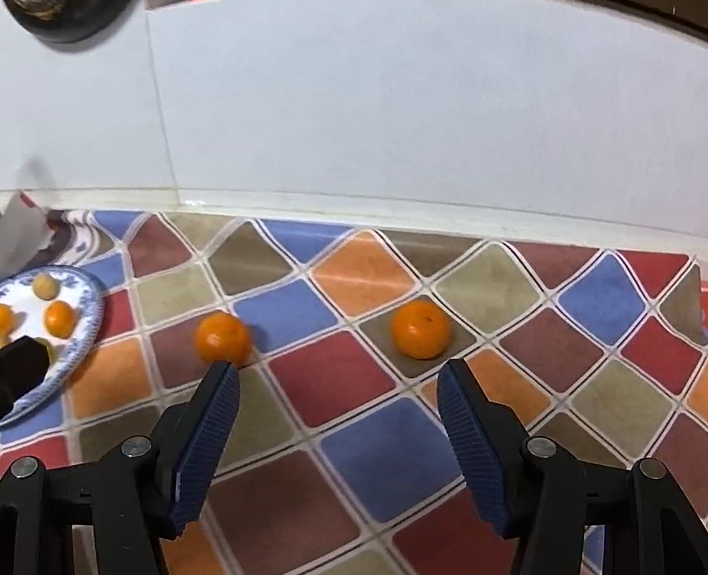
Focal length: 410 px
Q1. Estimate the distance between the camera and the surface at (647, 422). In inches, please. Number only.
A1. 9.1

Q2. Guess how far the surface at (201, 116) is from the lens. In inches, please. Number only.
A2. 13.2

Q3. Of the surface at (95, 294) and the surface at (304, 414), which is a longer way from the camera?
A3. surface at (95, 294)

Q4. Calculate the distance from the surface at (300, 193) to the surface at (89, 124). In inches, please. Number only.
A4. 10.1

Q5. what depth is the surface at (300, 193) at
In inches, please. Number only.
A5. 14.6

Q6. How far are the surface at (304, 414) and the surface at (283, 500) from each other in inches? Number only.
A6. 2.5

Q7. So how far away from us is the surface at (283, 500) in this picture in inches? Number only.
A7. 8.3

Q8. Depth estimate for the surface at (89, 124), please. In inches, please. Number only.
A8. 14.0

